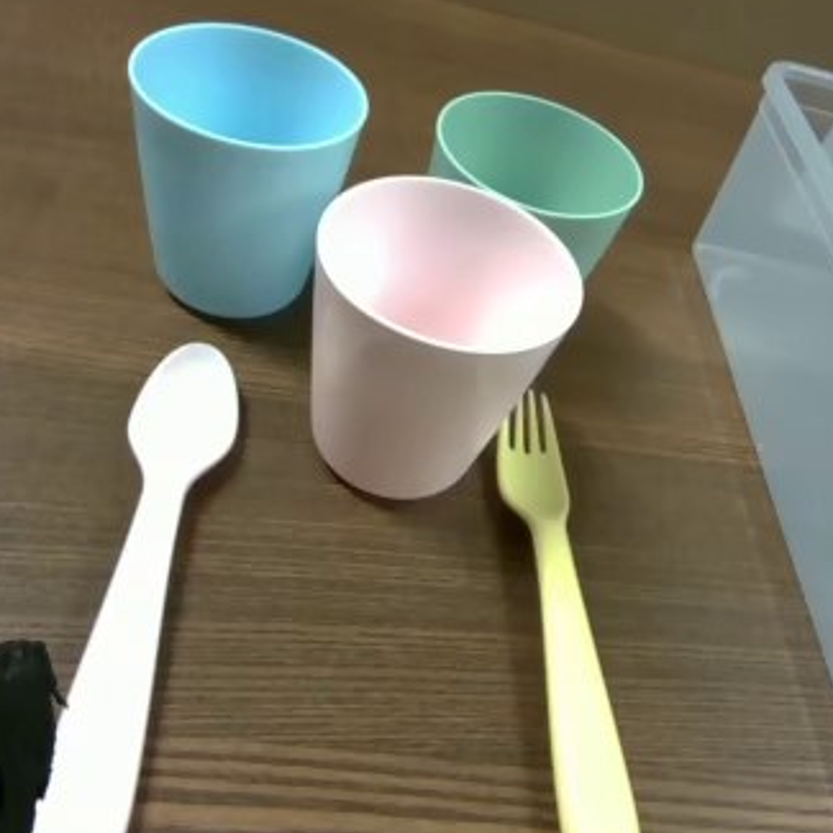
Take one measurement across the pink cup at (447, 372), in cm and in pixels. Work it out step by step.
Physical span ≈ 9.5 cm
Edges: (447, 183), (447, 485)
Span in the image = 485 - 183 = 302 px
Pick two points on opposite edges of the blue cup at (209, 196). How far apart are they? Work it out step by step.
Physical span ≈ 10.0 cm
Edges: (175, 296), (268, 30)
Span in the image = √((268 - 175)² + (296 - 30)²) = 282 px
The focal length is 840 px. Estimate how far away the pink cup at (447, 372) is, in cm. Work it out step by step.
Distance = focal length · physical span / span in the image = 840 · 9.5 / 302 = 26.4 cm
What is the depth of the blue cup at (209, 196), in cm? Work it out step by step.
Distance = focal length · physical span / span in the image = 840 · 10.0 / 282 = 29.8 cm
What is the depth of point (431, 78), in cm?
48.2
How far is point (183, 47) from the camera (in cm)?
28.0
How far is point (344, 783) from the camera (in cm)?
21.1
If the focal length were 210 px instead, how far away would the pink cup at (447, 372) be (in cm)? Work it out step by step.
Distance = focal length · physical span / span in the image = 210 · 9.5 / 302 = 6.6 cm
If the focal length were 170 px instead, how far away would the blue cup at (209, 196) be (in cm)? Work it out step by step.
Distance = focal length · physical span / span in the image = 170 · 10.0 / 282 = 6.0 cm
